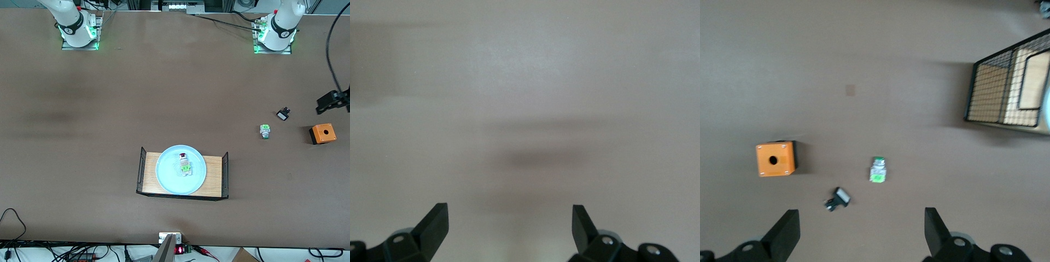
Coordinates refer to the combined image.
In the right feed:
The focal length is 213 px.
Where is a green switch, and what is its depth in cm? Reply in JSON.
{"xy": [878, 170], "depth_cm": 54.9}
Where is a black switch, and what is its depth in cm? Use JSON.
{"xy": [837, 198], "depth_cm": 54.6}
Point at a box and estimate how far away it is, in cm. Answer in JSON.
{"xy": [776, 159], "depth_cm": 50.3}
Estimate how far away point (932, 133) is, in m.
0.57
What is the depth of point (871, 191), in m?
0.58
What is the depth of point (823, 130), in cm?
55.7
